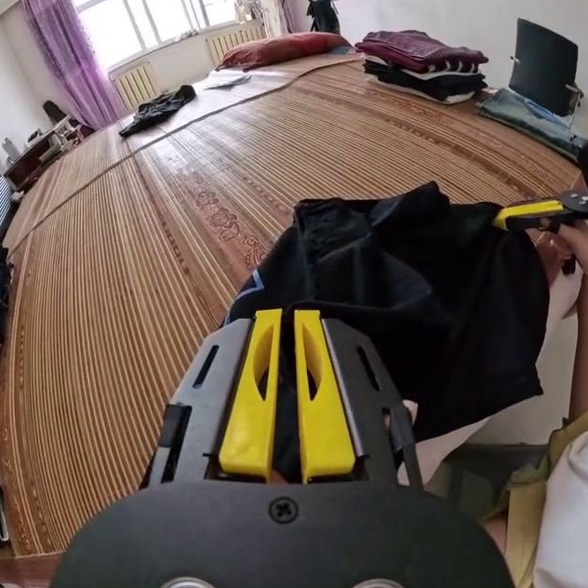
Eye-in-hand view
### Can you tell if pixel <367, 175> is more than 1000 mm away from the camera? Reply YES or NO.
NO.

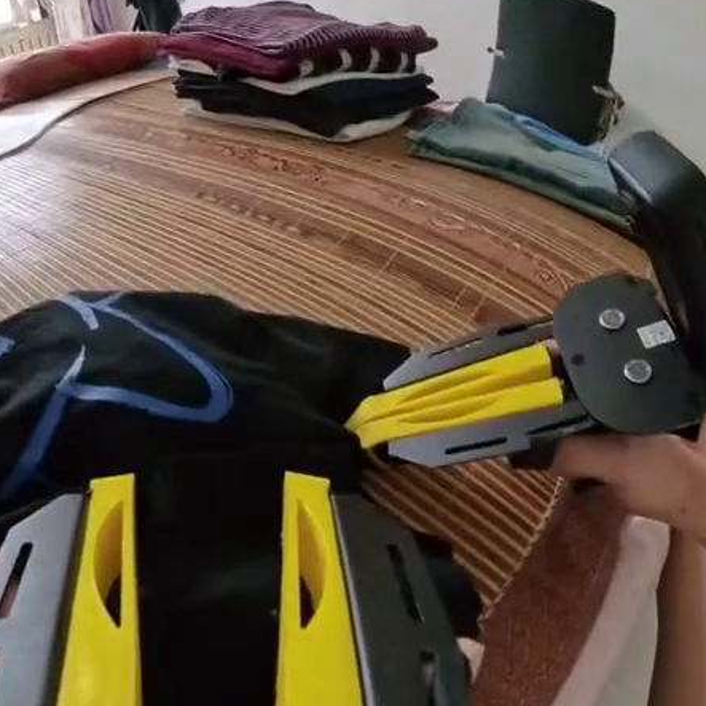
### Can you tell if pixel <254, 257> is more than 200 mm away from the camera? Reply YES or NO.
YES.

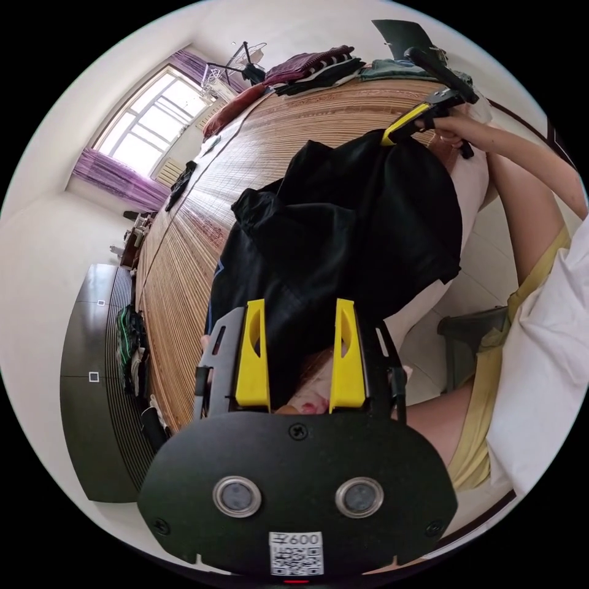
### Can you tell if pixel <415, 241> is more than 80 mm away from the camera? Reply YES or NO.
YES.

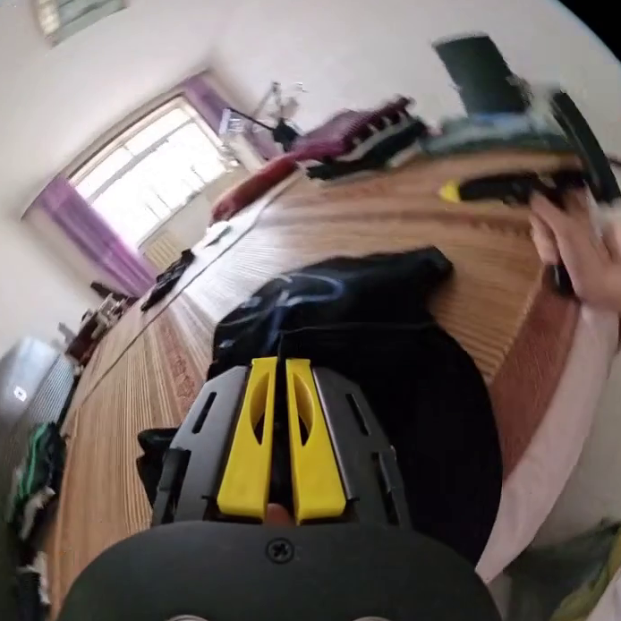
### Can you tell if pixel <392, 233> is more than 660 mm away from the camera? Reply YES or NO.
NO.

